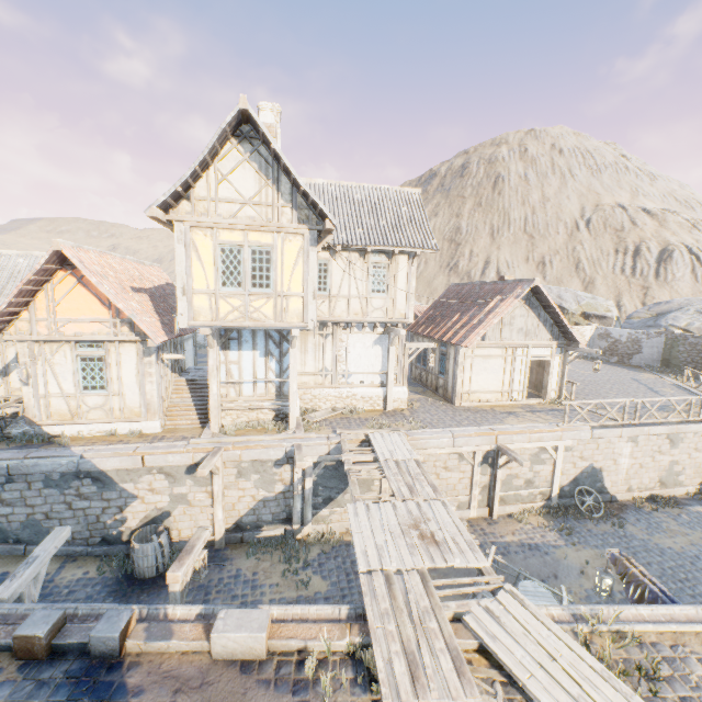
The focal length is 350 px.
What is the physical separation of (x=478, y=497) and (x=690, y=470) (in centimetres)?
1045

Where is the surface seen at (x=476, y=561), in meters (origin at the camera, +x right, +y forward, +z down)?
(2.33, 6.50, 3.89)

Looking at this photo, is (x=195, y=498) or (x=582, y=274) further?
(x=582, y=274)

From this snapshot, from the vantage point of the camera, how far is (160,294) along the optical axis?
15.7 meters

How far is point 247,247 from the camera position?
34.4ft

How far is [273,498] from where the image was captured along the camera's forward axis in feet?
39.1

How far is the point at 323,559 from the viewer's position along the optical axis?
11172 millimetres

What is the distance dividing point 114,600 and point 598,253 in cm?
6980

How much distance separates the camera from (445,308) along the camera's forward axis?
20.6 meters

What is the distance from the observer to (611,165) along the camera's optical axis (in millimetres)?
77000

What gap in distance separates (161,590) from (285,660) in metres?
7.07

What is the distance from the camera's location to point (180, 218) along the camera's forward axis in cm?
996

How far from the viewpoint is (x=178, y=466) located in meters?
11.1

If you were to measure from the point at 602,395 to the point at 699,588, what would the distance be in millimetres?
10814

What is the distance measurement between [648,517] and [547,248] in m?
57.2

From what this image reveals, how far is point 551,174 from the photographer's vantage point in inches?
2958

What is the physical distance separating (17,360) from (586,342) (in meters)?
39.5

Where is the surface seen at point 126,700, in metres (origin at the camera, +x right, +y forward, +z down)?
(-2.77, 4.34, 4.32)

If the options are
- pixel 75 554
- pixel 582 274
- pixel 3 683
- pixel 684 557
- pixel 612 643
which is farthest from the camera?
pixel 582 274

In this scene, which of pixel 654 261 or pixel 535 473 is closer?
pixel 535 473

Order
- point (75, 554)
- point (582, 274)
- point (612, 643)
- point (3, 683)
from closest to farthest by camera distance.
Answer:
1. point (3, 683)
2. point (612, 643)
3. point (75, 554)
4. point (582, 274)

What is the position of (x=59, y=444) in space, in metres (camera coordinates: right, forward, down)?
(-9.41, 11.34, 3.03)

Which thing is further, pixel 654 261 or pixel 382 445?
pixel 654 261
